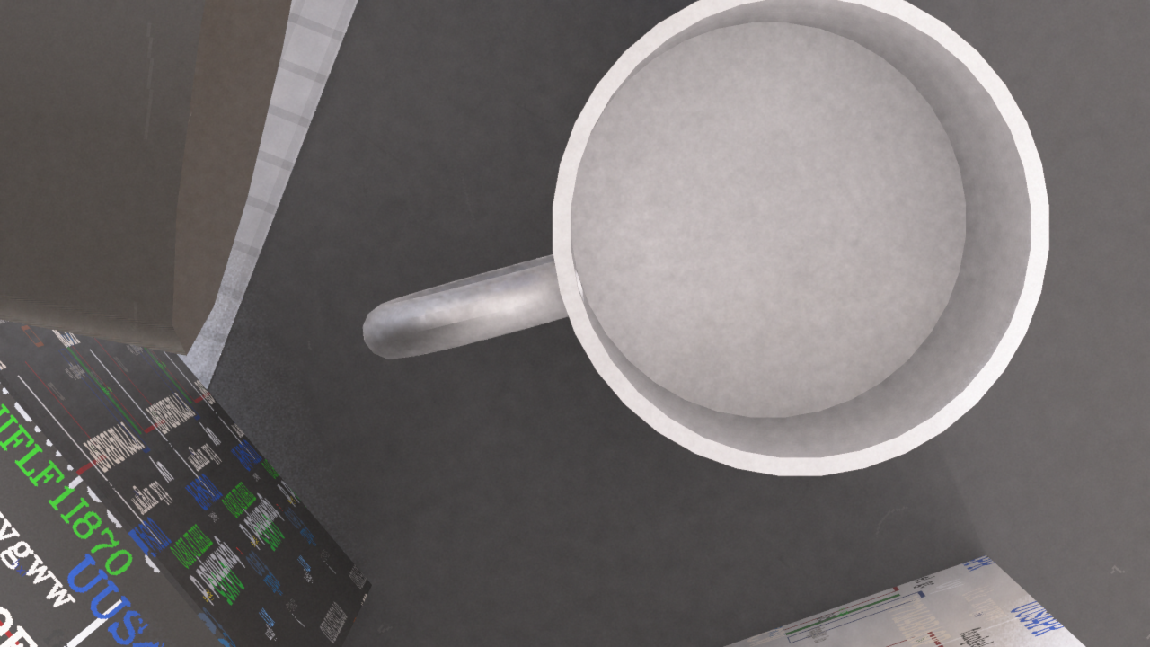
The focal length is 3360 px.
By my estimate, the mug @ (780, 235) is 652 mm from the camera.
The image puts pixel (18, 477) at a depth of 485 mm.
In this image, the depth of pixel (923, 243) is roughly 652 mm.
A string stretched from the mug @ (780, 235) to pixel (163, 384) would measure 124 mm.
